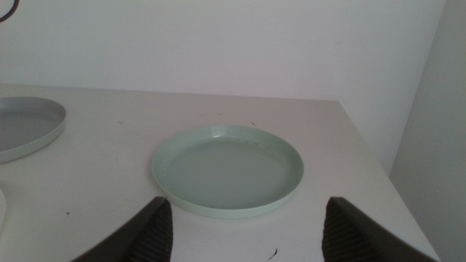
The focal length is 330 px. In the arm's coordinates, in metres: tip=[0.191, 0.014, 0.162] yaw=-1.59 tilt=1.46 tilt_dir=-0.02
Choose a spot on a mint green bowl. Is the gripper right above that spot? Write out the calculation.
Mint green bowl: pixel (227, 167)
Going straight down, the gripper lands: below the picture
Offset right in the picture ≈ -0.008 m
Offset up in the picture ≈ 0.269 m
Picture right, in the arm's axes = (cos(yaw), sin(yaw)) = (cos(-1.59), sin(-1.59)) = (-0.019, -1.000)
Picture up, in the arm's axes = (-sin(yaw), cos(yaw)) = (1.000, -0.019)
Move = offset right · picture right + offset up · picture up = -0.008 · (-0.019, -1.000) + 0.269 · (1.000, -0.019) = (0.269, 0.003) m
New position = tip + move = (0.191, 0.014) + (0.269, 0.003) = (0.460, 0.017) m
Distance to move = √(0.269² + 0.003²) = 0.269 m
Lined up (within 0.02 m)? 0.269 ≥ 0.02, so no
